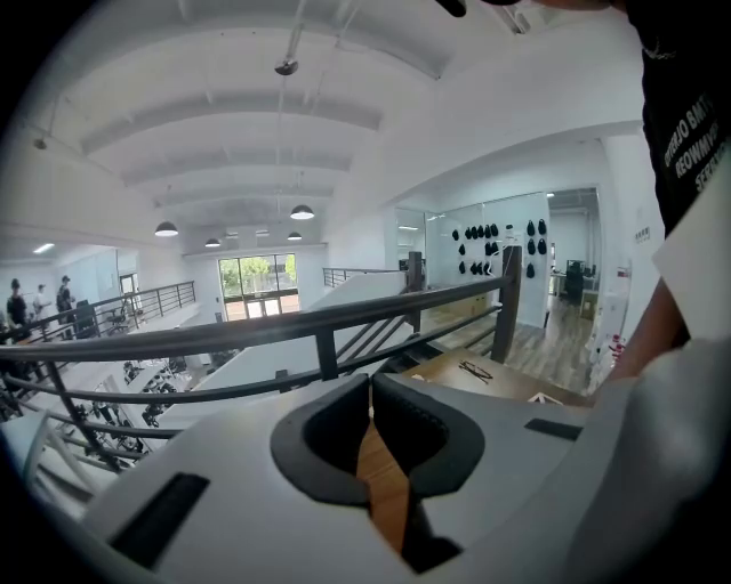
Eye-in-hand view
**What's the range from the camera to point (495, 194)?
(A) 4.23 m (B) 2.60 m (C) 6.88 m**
(B)

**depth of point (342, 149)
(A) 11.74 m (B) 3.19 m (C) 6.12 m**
(B)

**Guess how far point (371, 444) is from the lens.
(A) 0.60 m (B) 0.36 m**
(B)

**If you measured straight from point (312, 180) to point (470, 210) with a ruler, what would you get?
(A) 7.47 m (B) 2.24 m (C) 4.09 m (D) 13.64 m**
(C)

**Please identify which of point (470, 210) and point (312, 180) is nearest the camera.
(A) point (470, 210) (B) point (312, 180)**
(A)

